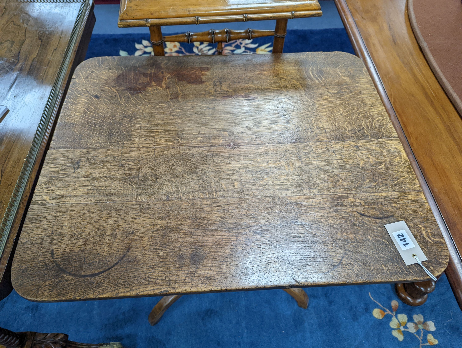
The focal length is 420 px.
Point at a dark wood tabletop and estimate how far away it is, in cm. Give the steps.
Pixel: (222, 181)
Endpoints: (34, 194), (410, 168)
Apparent size = √((410 − 34)² + (194 − 168)²) = 377 px
Actual size ≈ 74.6 cm
Distance = focal length × actual size / apparent size = 420 × 74.6 / 377 = 83.1 cm
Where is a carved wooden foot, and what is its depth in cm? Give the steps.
Pixel: (414, 291)
Endpoints: (396, 294), (434, 289)
Apparent size = √((434 − 396)² + (294 − 289)²) = 38 px
Actual size ≈ 9.8 cm
Distance = focal length × actual size / apparent size = 420 × 9.8 / 38 = 108.3 cm
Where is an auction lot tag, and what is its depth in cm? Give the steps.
Pixel: (405, 242)
Endpoints: (392, 223), (417, 262)
Apparent size = √((417 − 392)² + (262 − 223)²) = 46 px
Actual size ≈ 8.5 cm
Distance = focal length × actual size / apparent size = 420 × 8.5 / 46 = 77.6 cm
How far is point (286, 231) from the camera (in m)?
0.774
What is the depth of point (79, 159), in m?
0.846
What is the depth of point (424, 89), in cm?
100.6
